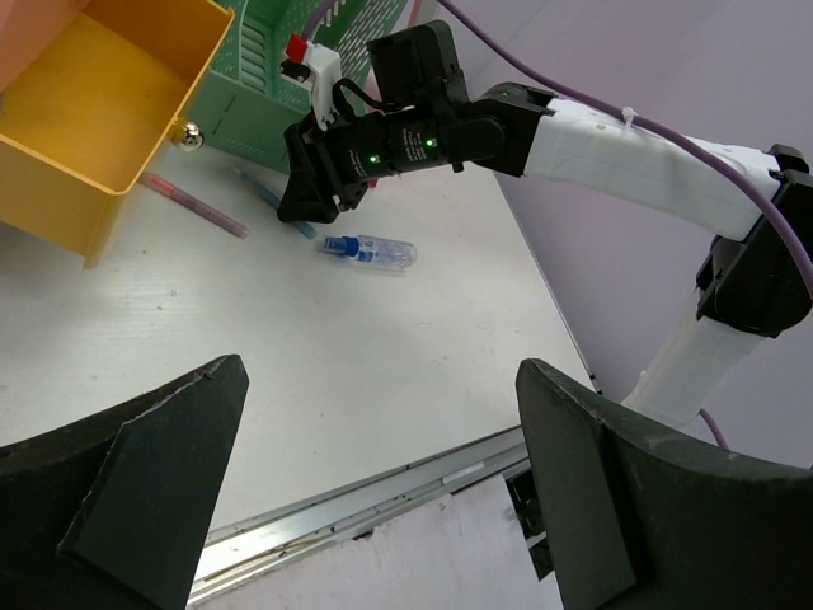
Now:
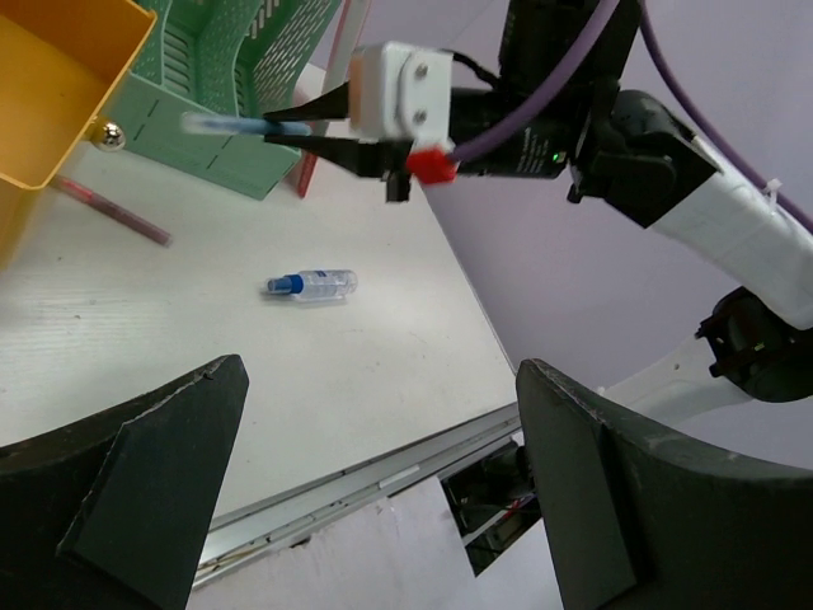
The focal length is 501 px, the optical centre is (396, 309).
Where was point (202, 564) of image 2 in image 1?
[268, 551]
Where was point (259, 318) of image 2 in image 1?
[328, 310]
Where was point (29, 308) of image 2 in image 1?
[117, 299]
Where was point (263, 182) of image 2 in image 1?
hidden
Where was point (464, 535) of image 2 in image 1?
[528, 537]
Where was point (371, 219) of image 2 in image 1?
[442, 208]
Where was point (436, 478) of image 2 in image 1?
[501, 477]
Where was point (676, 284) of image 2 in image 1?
hidden
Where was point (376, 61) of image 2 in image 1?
moved
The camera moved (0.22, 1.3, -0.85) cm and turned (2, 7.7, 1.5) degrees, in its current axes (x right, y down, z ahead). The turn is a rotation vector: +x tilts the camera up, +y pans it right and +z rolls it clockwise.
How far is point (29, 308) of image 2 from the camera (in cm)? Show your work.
In image 1: (117, 299)
Lens distortion: small
Corrected for the turn = (117, 299) rotated by (-2, -7.7, -1.5) degrees = (21, 325)
Parallax in y = 325 − 308 = 17 px
Pixels from centre = 325 − 309 = 16 px
Depth = (focal length × move down − pixels from centre × move ahead) ÷ parallax = (501 × 1.3 − 16 × (-0.85)) ÷ 17 = (651.3 − (-13.6)) ÷ 17 = 664.9 ÷ 17 = 39.1 cm
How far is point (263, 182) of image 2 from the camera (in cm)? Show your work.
In image 1: hidden, so can't triangulate
Depth by eye ≈ 60.8 cm
